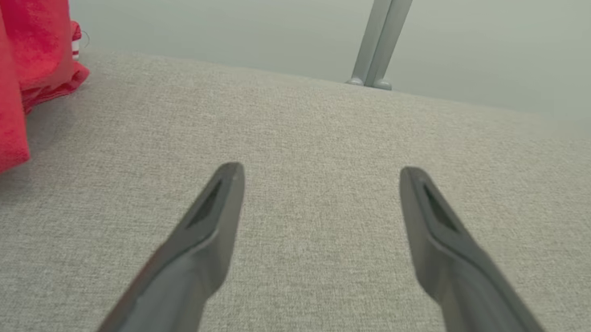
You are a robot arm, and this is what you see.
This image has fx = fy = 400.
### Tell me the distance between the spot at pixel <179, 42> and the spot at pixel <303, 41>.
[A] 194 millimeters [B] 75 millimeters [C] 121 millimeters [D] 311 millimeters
[A] 194 millimeters

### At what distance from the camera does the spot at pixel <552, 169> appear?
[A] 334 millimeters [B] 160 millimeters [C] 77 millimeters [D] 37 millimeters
[A] 334 millimeters

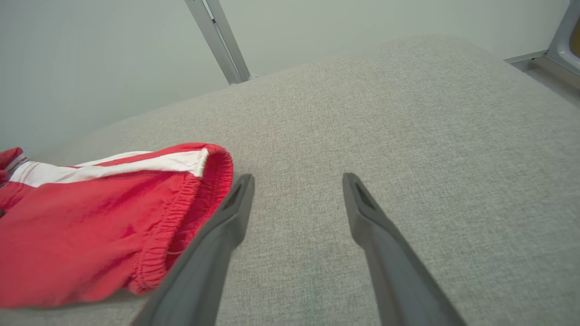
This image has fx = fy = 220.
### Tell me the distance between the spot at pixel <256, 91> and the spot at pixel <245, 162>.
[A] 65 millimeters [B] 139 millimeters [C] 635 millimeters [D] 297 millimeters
[B] 139 millimeters

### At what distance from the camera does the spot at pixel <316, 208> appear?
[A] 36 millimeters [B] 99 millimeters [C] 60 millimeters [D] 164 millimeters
[D] 164 millimeters

